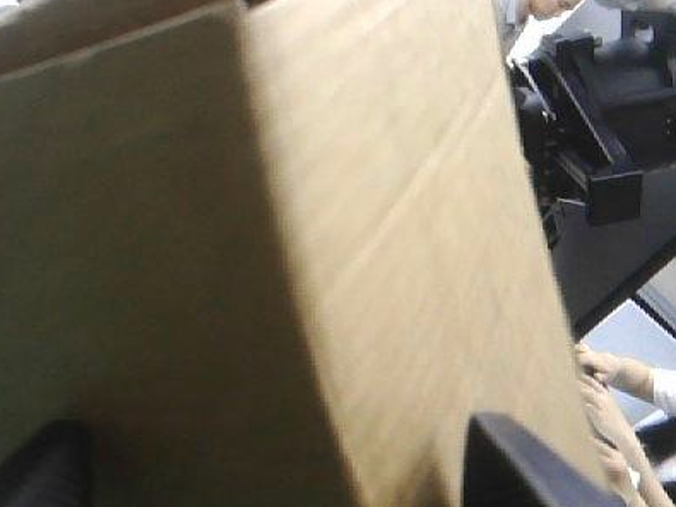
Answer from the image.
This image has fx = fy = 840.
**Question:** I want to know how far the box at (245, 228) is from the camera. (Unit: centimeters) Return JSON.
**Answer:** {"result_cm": 9.3}

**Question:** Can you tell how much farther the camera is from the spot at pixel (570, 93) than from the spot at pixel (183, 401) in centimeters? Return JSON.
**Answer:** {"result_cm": 23.4}

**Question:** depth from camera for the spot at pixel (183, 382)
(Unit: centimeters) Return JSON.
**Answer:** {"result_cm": 10.6}

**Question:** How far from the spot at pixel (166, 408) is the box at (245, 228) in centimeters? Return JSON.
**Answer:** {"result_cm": 3.0}

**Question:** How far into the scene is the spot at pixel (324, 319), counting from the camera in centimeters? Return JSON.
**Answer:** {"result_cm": 9.7}

